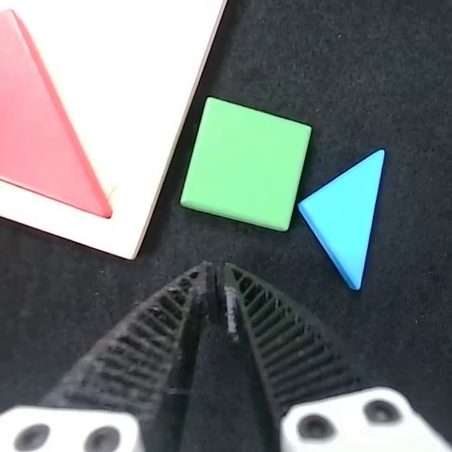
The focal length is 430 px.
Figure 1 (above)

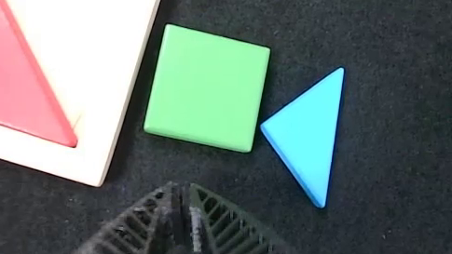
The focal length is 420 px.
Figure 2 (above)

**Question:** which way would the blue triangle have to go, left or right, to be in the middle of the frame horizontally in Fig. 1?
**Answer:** Left.

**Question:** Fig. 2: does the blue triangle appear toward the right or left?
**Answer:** Right.

